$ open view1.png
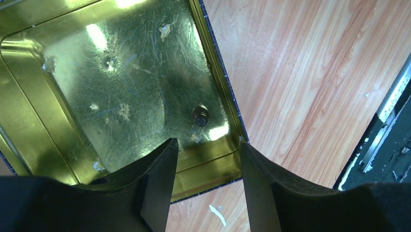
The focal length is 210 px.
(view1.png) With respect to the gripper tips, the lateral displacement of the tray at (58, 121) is six inches left.
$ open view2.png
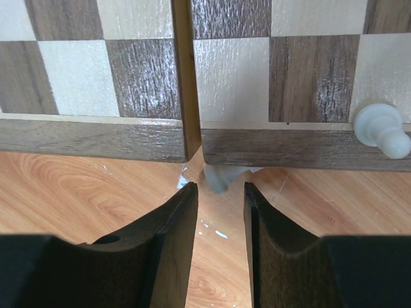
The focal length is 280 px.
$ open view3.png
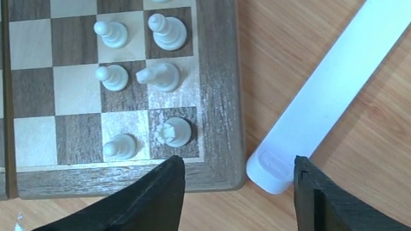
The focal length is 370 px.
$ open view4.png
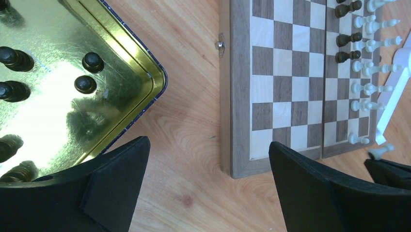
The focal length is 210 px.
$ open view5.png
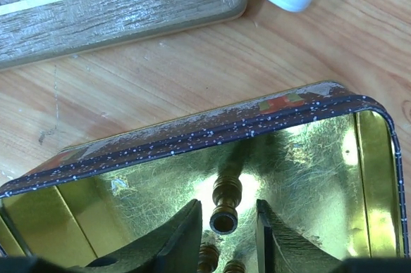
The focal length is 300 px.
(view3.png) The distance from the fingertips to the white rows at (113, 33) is five inches.
